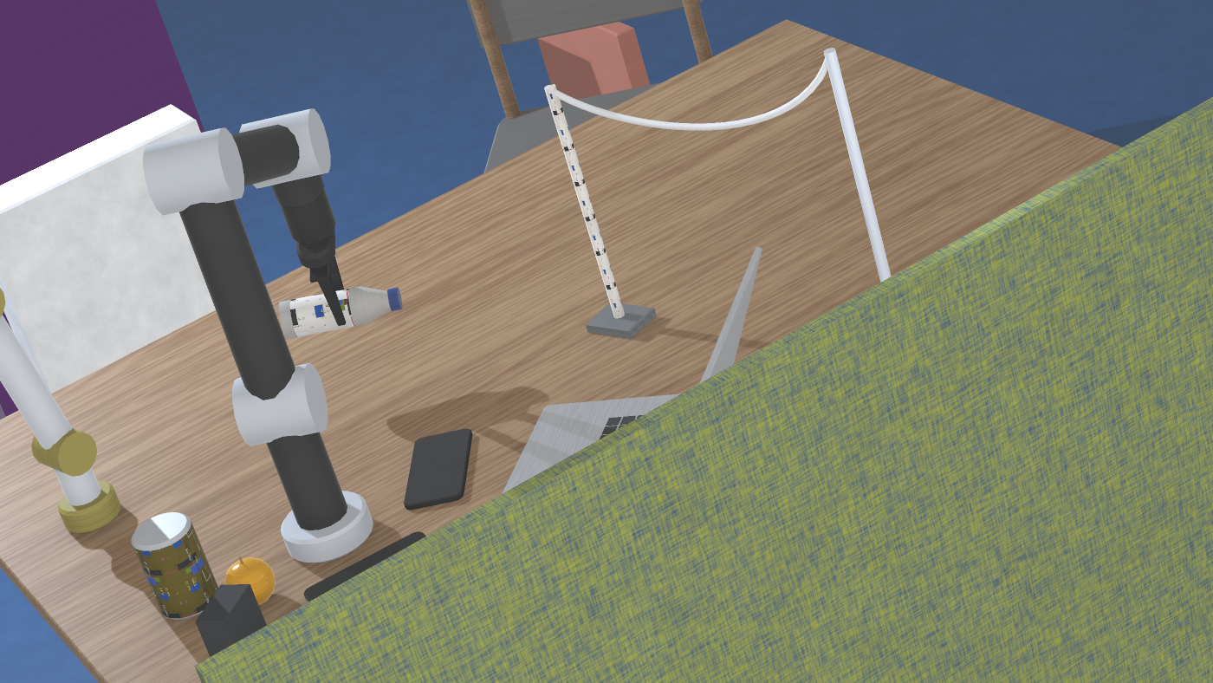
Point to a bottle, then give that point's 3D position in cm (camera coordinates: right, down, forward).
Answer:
[322, 316], at (-37.0, -3.2, 353.4)

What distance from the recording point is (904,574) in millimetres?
2897

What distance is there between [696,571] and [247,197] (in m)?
3.638

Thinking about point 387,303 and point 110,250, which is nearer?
point 387,303

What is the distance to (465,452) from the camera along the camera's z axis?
132.64 inches

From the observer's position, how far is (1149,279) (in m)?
2.945

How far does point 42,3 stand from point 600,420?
1.962m

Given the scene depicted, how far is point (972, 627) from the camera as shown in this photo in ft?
9.754

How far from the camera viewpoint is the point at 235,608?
3090 mm

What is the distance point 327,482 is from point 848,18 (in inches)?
126.65

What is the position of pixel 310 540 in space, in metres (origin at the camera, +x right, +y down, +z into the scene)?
(-0.353, 0.237, 3.236)

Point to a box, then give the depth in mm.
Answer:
(230,617), 3079 mm

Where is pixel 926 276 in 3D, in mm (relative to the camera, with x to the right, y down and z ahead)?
(329, -66, 2784)

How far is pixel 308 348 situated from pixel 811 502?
113.7 cm

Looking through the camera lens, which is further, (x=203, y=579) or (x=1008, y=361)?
(x=203, y=579)

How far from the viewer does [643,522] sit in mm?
2697

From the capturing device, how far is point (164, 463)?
3566 mm

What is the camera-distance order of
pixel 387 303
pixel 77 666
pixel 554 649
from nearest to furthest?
1. pixel 554 649
2. pixel 387 303
3. pixel 77 666

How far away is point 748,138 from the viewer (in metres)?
3.937
